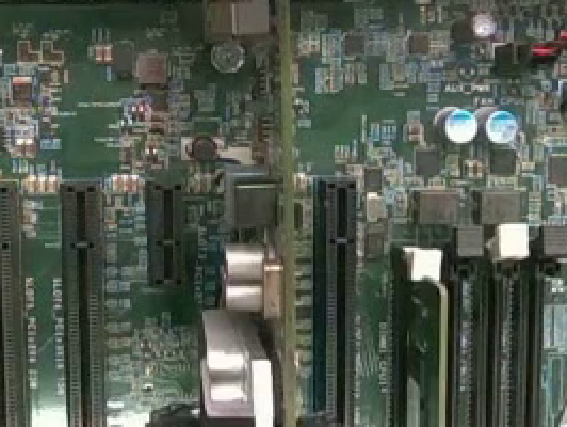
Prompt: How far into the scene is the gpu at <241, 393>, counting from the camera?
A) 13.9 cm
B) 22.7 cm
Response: A)

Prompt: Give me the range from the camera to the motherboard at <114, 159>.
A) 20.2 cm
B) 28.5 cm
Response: A)

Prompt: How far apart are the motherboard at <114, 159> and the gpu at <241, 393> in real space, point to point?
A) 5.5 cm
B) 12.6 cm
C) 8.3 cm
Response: C)

